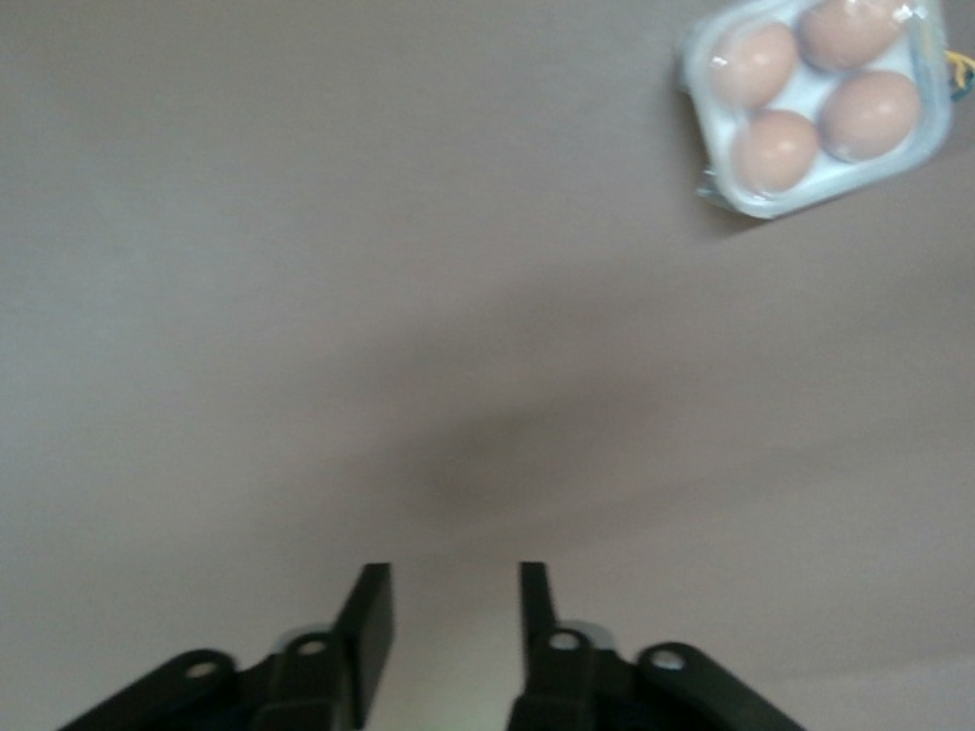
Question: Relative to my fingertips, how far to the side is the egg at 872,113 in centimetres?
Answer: right by 18.9 cm

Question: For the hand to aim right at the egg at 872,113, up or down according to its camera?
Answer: up

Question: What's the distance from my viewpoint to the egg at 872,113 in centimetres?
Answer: approx. 27.6 cm

